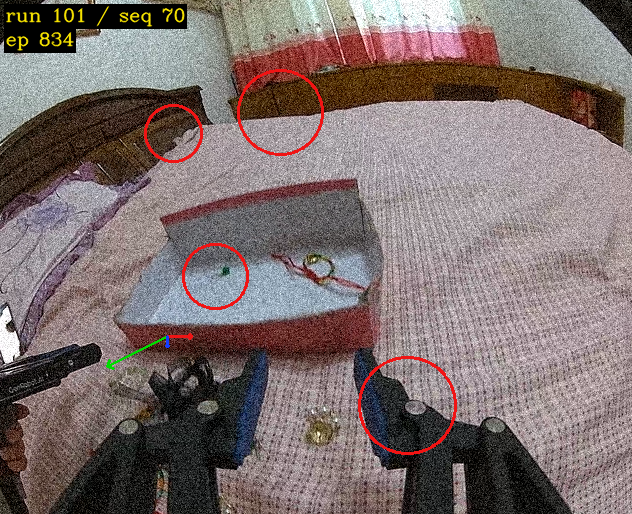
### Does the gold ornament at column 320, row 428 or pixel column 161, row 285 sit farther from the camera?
pixel column 161, row 285

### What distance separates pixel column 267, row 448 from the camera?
15.1 centimeters

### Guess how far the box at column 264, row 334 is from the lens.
20.5 centimeters

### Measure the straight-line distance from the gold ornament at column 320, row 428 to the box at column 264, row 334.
8.4 centimeters

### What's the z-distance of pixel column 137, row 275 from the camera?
39.2 centimeters

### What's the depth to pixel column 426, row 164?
46.6 centimeters

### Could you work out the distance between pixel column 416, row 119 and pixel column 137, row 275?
85.8 centimeters

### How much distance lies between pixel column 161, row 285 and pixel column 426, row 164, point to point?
48.3 centimeters

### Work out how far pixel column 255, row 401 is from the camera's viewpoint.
8.5 centimeters

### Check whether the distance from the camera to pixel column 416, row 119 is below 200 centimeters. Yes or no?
yes

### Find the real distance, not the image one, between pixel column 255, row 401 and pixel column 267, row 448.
10.2 centimeters

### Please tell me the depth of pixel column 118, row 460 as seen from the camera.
4.3 centimeters

